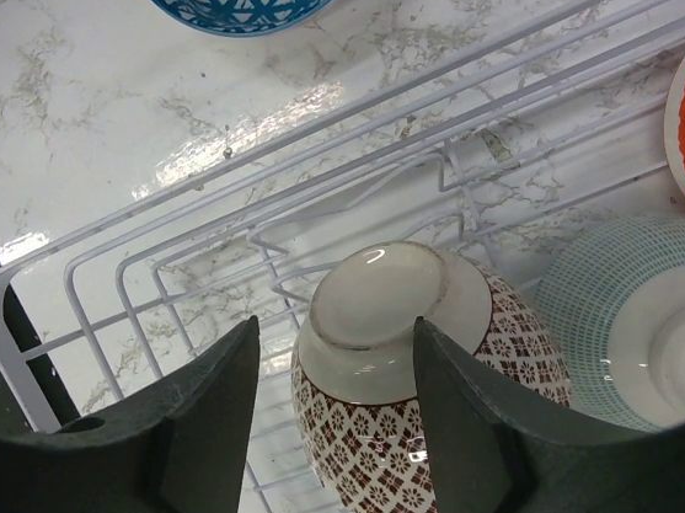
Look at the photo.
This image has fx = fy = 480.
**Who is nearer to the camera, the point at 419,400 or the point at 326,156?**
the point at 419,400

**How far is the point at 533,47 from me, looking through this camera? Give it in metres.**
0.246 metres

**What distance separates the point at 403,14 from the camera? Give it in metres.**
0.250 metres

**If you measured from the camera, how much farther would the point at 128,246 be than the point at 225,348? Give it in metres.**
0.167 metres

